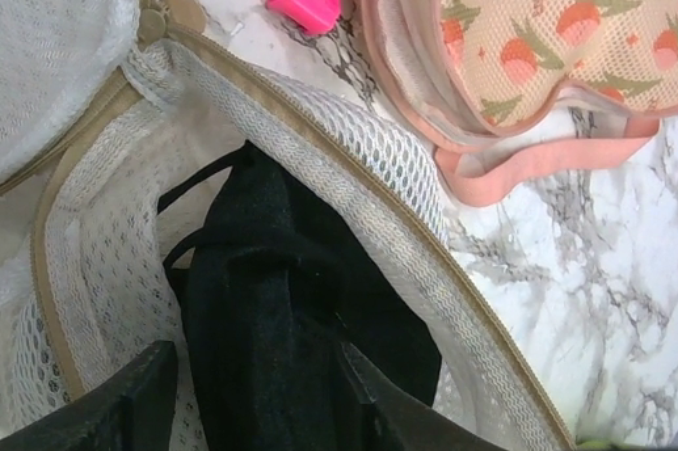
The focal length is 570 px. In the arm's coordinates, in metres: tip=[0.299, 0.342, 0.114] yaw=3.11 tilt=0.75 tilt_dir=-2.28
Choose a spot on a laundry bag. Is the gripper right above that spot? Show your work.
Laundry bag: pixel (97, 252)
Where the gripper would land: (250, 351)
Offset right in the picture ≈ -0.031 m
Offset up in the picture ≈ 0.026 m
Picture right, in the arm's axes = (cos(yaw), sin(yaw)) = (cos(3.11), sin(3.11)) = (-1.000, 0.032)
Picture up, in the arm's axes = (-sin(yaw), cos(yaw)) = (-0.032, -1.000)
Move = offset right * picture right + offset up * picture up = -0.031 * (-1.000, 0.032) + 0.026 * (-0.032, -1.000) = (0.030, -0.027) m
New position = tip + move = (0.299, 0.342) + (0.030, -0.027) = (0.329, 0.315) m
Distance to move = sqrt(0.030^2 + (-0.027)^2) = 0.040 m
Lined up (within 0.02 m)? 0.040 >= 0.02, so no
